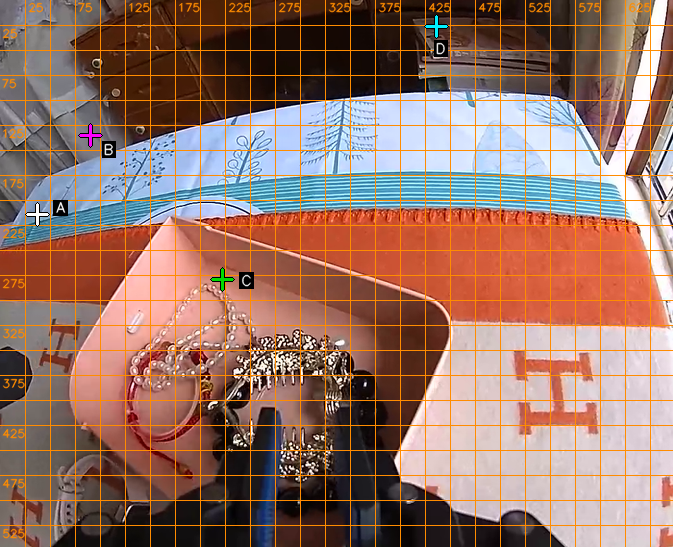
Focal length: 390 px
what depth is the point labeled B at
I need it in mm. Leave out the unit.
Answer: 1062
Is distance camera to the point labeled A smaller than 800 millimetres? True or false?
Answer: True
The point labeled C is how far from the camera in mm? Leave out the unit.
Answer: 245
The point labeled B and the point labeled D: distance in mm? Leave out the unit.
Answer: 1104
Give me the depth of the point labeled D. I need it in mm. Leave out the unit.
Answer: 622
